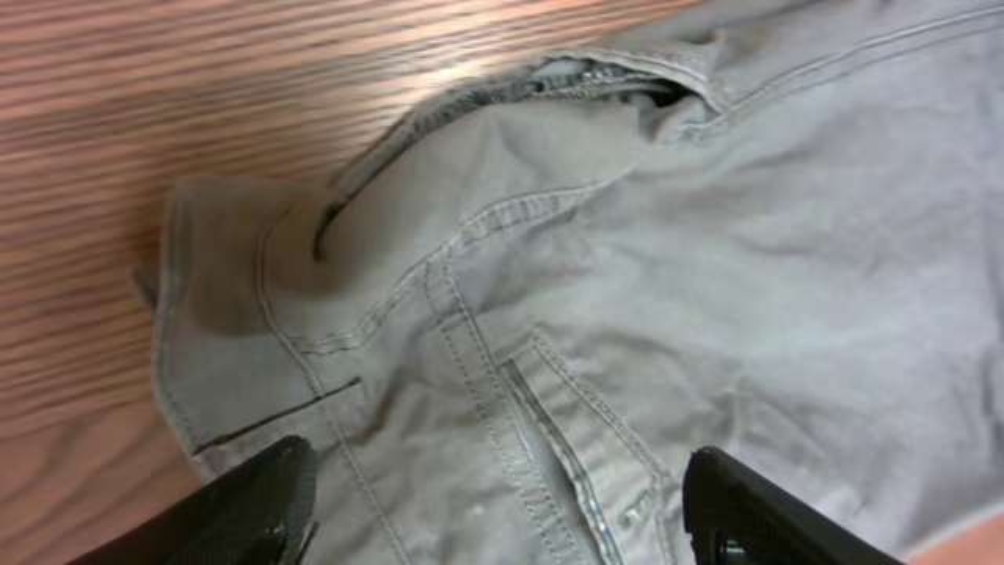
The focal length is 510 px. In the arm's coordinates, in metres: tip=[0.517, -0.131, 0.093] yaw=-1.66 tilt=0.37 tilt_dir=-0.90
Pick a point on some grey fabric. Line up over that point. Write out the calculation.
Grey fabric: pixel (708, 269)
Going straight down, the gripper lands at: (431, 327)
Gap right in the image ≈ 0.112 m
Gap up in the image ≈ 0.017 m
Image right, in the arm's axes = (cos(yaw), sin(yaw)) = (cos(-1.66), sin(-1.66)) = (-0.089, -0.996)
Image up, in the arm's axes = (-sin(yaw), cos(yaw)) = (0.996, -0.089)
Move = gap right × image right + gap up × image up = 0.112 × (-0.089, -0.996) + 0.017 × (0.996, -0.089) = (0.007, -0.113) m
Target = tip + move = (0.517, -0.131) + (0.007, -0.113) = (0.524, -0.244) m
Distance to move = √(0.007² + (-0.113)²) = 0.113 m
Already lined up (within 0.02 m)? 0.113 ≥ 0.02, so no
